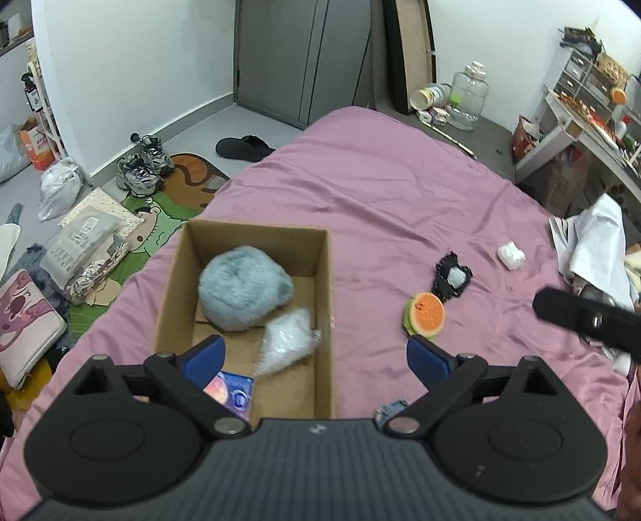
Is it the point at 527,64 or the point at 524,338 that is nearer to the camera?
the point at 524,338

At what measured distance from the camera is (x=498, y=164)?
67.7 cm

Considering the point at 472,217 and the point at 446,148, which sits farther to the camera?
the point at 446,148

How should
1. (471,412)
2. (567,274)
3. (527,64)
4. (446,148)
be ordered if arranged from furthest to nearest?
(527,64) → (446,148) → (567,274) → (471,412)

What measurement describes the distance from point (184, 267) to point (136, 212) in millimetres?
865

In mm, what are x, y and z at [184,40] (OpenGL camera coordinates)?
(-582, 1001, -932)

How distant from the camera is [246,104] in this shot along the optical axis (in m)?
1.44

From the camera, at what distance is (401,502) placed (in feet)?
0.12

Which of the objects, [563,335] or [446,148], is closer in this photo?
[563,335]

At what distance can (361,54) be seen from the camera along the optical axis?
3.171ft

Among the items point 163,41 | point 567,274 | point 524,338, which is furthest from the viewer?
point 163,41

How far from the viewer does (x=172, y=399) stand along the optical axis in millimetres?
69

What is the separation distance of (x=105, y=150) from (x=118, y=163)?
0.13 m

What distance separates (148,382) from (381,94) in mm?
840

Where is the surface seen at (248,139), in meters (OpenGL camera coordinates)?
(-0.285, 0.536, -1.151)

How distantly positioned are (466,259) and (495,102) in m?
0.82

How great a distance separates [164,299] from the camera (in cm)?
24.0

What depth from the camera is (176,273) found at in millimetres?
266

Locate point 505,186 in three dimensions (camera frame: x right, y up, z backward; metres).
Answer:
(0.410, 0.176, -0.538)

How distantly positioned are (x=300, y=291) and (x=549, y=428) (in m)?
0.32

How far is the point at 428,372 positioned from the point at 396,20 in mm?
824

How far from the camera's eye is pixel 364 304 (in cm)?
36.4

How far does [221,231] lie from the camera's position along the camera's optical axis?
30.1 centimetres
